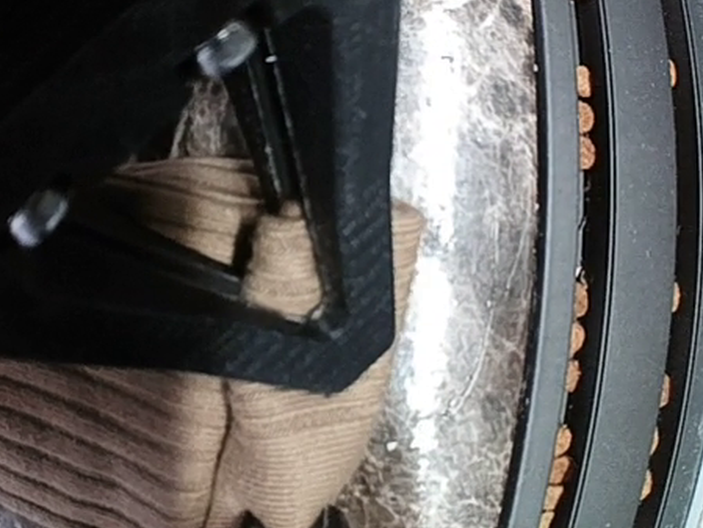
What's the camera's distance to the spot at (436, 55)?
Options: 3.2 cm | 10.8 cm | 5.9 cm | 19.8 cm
10.8 cm
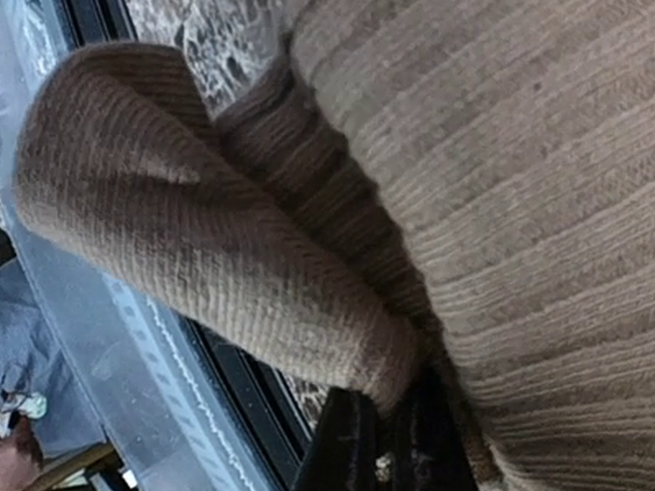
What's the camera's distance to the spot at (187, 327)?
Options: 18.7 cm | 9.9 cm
18.7 cm
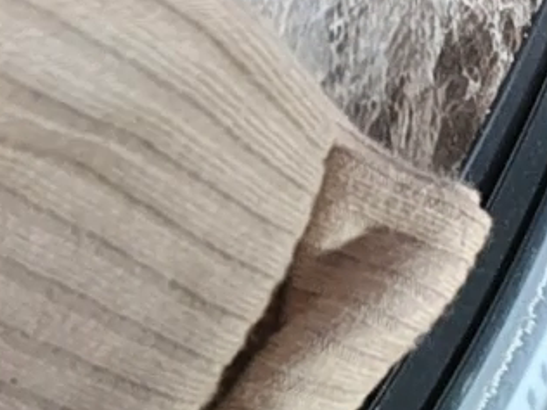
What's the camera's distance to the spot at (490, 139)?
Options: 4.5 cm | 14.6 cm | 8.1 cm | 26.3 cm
14.6 cm
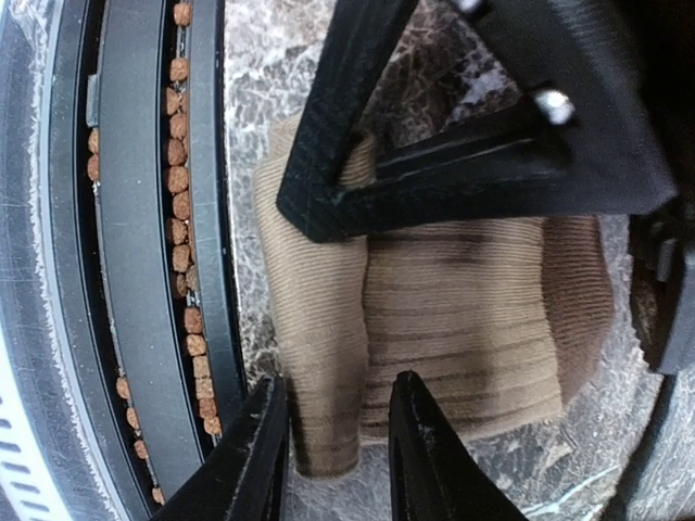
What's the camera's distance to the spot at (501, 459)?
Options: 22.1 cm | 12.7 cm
12.7 cm
